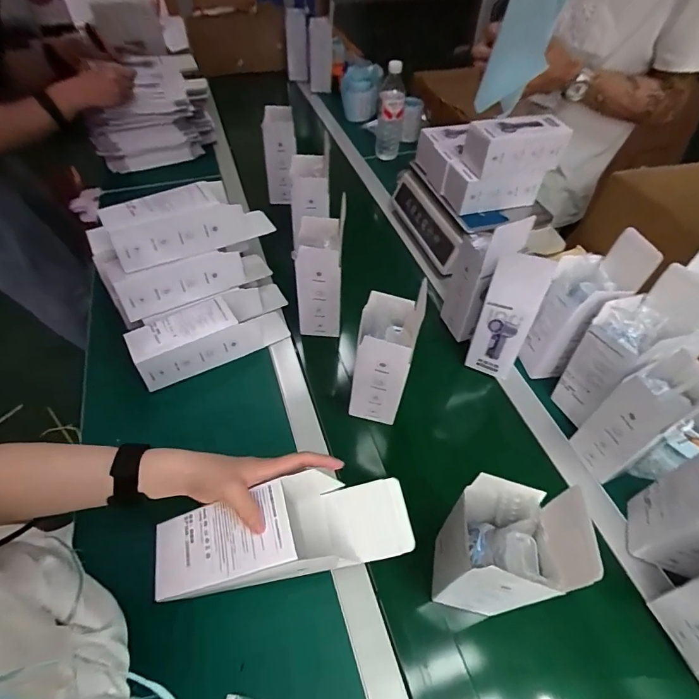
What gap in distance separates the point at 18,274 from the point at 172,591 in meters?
1.044

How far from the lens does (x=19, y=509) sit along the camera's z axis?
365 millimetres

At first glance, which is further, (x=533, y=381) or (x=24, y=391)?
(x=24, y=391)

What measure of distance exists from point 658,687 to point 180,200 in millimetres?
916

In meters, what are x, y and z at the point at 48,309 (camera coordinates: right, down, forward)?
(-0.872, -0.116, 1.178)

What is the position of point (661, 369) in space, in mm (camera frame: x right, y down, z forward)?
(379, 24, 494)

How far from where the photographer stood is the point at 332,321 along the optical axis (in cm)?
70.2

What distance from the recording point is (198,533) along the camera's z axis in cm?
40.1

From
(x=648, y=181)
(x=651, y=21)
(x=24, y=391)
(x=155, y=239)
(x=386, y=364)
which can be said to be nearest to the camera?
(x=386, y=364)

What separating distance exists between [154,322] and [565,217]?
0.929 meters

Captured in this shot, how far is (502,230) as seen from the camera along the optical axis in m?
0.542

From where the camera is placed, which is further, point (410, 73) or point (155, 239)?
point (410, 73)

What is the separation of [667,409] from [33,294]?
1.406 meters

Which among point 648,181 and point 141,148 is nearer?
point 648,181

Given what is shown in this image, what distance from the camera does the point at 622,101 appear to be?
29.87 inches

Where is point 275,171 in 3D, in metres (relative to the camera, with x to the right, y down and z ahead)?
(-0.169, -0.406, 0.928)

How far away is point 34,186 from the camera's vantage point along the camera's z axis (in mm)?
1172

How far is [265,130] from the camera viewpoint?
0.847 m

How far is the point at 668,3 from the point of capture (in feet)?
2.139

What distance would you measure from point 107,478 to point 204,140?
3.423 feet

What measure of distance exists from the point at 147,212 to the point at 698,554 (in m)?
0.824

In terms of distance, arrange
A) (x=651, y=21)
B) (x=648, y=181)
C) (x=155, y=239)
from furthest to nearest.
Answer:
(x=648, y=181) → (x=651, y=21) → (x=155, y=239)

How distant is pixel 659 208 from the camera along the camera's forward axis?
947 mm
